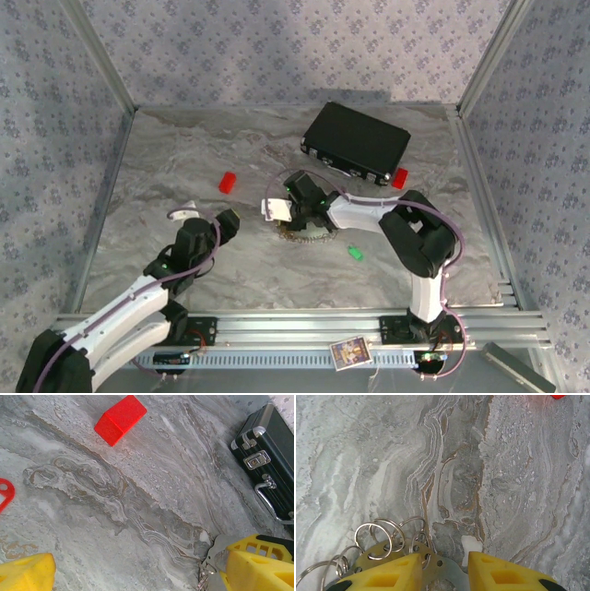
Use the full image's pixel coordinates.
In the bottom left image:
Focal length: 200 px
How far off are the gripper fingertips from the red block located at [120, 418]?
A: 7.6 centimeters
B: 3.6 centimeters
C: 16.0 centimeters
C: 16.0 centimeters
